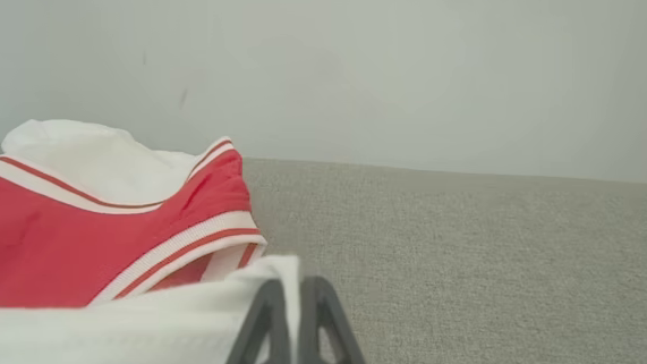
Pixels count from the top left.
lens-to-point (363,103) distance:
56.0 cm.
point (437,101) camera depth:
55.5 cm.
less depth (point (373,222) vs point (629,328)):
Point (629,328).
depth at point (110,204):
30.3 cm.
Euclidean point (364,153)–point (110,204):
31.9 cm.
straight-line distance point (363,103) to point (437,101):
7.1 cm.
